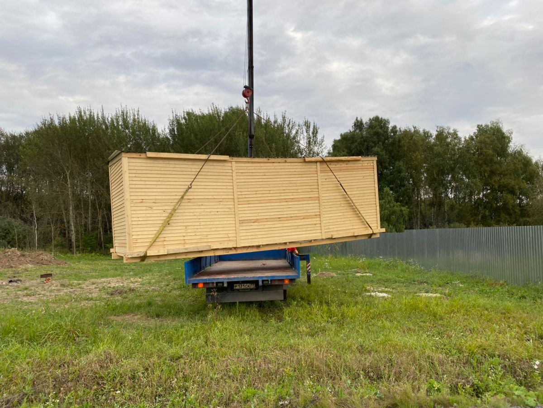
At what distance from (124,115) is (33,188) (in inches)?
372

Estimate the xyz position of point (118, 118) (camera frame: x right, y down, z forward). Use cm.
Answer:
(-1055, -590, 2653)

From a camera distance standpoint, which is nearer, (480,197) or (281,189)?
(281,189)

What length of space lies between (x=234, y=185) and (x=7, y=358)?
447 cm

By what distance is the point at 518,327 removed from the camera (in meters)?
6.00

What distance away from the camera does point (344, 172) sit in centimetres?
838

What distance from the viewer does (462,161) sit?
118 ft

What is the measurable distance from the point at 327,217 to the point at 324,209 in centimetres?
18

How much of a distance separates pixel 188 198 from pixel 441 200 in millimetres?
36271

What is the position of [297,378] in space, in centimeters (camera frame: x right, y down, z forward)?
(28, 190, 420)

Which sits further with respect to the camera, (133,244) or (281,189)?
(281,189)

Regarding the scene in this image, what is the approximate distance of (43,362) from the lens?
436 cm

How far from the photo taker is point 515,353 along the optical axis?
4.61 meters

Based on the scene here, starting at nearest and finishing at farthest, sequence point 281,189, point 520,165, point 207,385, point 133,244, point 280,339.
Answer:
point 207,385, point 280,339, point 133,244, point 281,189, point 520,165

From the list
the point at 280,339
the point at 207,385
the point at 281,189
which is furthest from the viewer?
the point at 281,189

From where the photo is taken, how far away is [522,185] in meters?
34.3

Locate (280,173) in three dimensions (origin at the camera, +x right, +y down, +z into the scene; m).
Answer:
(0.18, -0.62, 7.96)

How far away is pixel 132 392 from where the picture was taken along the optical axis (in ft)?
13.0

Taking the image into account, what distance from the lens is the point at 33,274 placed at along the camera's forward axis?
15.9 metres

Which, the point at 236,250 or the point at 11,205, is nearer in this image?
the point at 236,250

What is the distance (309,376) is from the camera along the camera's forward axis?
4.21 metres

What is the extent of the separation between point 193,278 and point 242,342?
2505 millimetres

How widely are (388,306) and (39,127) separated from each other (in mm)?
27273
